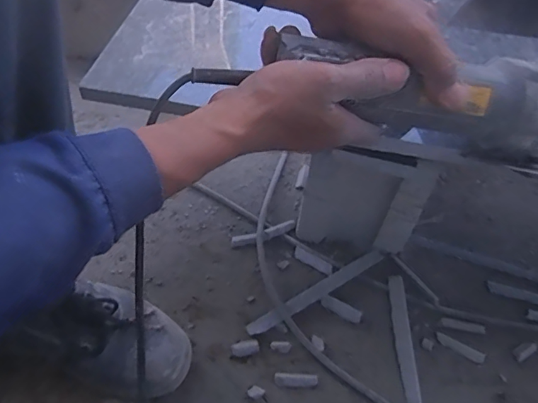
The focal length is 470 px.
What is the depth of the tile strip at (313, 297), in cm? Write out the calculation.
Edges: (247, 333), (381, 253)
Physical size ≈ 20.0 cm
Apparent size = sqrt((381 - 247)^2 + (333 - 253)^2) = 156 px
Distance from the camera = focal length * physical size / apparent size = 470 * 20.0 / 156 = 60.3 cm
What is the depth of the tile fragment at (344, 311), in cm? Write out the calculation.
Edges: (321, 298), (360, 320)
Physical size ≈ 5.7 cm
Apparent size = sqrt((360 - 321)^2 + (320 - 298)^2) = 45 px
Distance from the camera = focal length * physical size / apparent size = 470 * 5.7 / 45 = 59.5 cm
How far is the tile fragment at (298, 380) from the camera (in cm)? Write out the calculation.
Edges: (274, 379), (318, 381)
Physical size ≈ 5.1 cm
Apparent size = sqrt((318 - 274)^2 + (381 - 379)^2) = 44 px
Distance from the camera = focal length * physical size / apparent size = 470 * 5.1 / 44 = 54.5 cm
